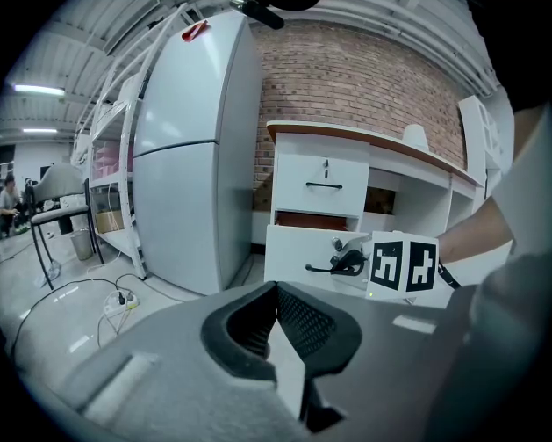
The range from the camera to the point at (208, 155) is 39.0 centimeters.
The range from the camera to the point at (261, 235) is 105.4 centimeters.
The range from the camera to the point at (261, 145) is 93.2 centimeters.
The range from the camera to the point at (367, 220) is 84.0 centimeters.
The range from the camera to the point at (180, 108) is 35.5 centimeters.
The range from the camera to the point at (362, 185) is 39.0 centimeters.
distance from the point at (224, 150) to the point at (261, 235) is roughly 71.1 centimeters
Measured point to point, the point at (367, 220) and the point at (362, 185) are 58.9 centimeters apart.
